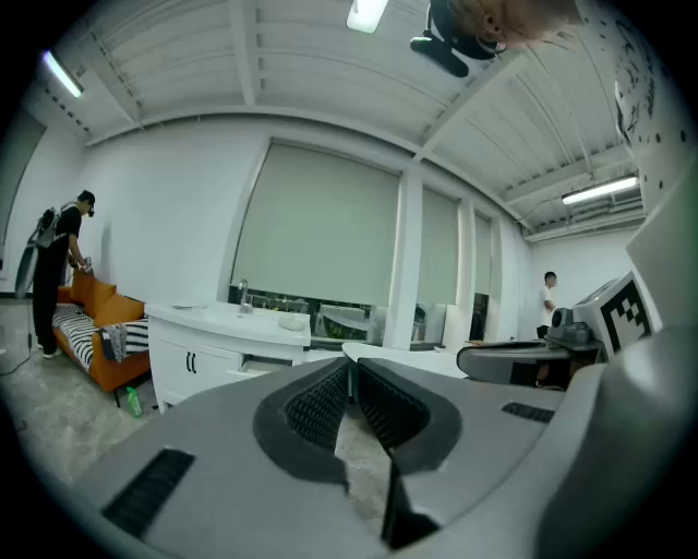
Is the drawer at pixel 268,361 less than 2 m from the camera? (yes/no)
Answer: Yes
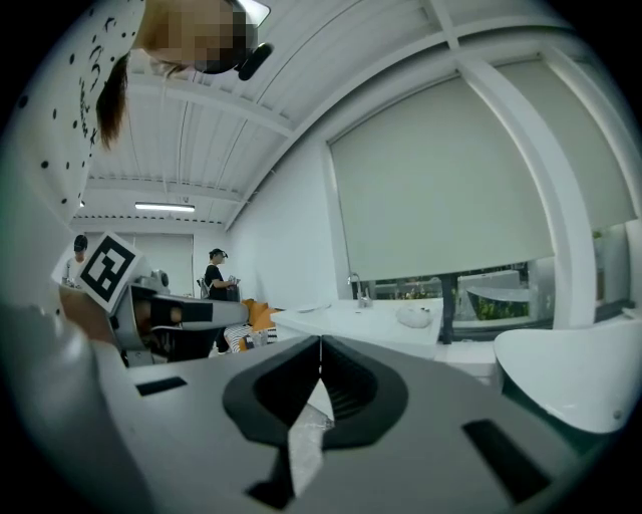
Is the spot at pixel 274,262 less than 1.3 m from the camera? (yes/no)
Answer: No
